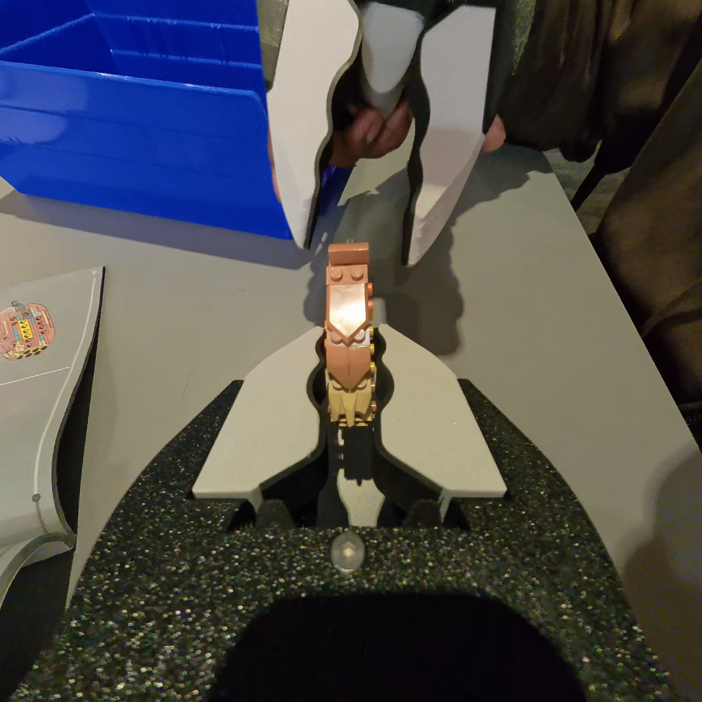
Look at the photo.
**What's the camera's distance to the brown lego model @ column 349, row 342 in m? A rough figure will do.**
0.11 m

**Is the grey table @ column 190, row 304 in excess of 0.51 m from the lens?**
nope

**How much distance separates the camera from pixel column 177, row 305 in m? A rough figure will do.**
0.21 m

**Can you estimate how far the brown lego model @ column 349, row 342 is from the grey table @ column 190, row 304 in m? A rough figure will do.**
0.16 m

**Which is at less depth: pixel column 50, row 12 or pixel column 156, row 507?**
pixel column 156, row 507

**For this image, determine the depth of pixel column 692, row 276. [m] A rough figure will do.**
0.18 m

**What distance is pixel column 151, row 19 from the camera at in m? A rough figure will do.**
0.29 m

